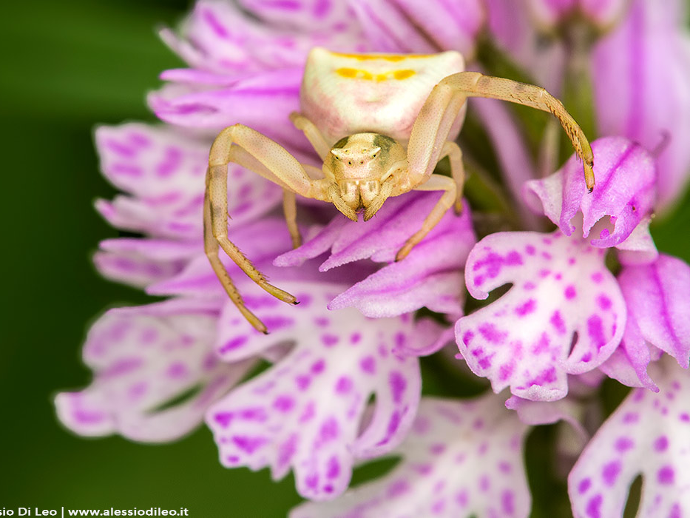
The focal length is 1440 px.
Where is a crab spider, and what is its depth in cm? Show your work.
Pixel: (365, 144)
Opposite edges: (204, 216), (543, 89)
Size in pixels = √((543 − 204)² + (216 − 89)²) = 362 px
Physical size ≈ 1.4 cm
Depth = focal length × physical size ÷ size in pixels = 1440 × 1.4 ÷ 362 = 5.6 cm
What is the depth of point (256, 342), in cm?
6.3
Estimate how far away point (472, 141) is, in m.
0.069
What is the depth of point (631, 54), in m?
0.072
